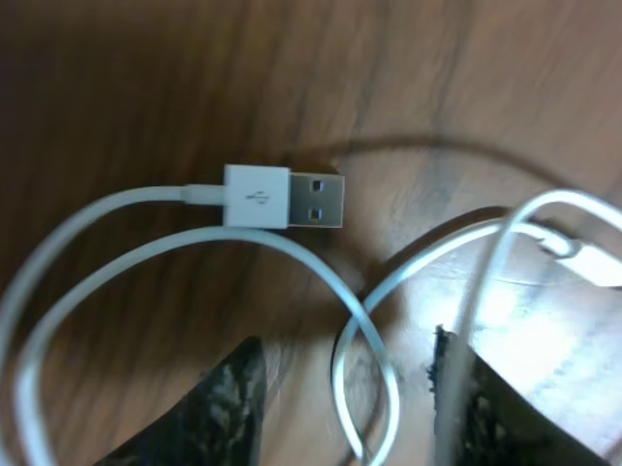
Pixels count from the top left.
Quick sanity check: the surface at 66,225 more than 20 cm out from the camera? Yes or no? No
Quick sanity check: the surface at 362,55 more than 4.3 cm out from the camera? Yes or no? Yes
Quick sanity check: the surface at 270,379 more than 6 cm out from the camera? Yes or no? Yes
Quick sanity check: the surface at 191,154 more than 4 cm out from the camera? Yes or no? Yes
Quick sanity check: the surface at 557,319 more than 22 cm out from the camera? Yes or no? No
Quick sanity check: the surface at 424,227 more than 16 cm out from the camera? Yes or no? No
